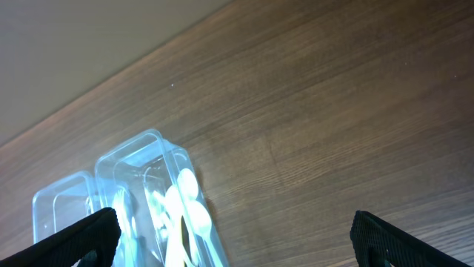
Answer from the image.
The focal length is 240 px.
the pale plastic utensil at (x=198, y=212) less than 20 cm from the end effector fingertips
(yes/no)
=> No.
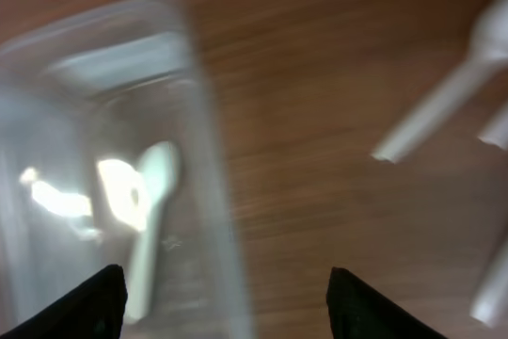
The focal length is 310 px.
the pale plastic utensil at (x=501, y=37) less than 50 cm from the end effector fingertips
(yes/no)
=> Yes.
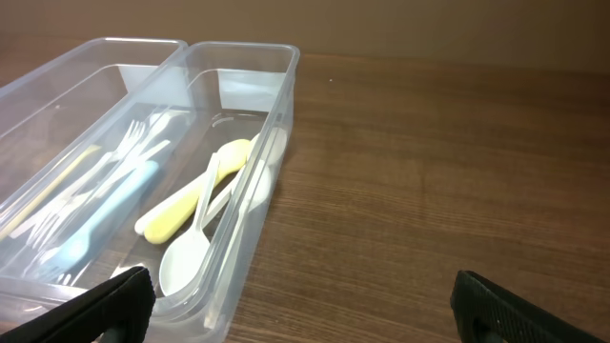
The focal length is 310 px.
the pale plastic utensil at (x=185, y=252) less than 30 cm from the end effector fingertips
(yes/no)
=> Yes.
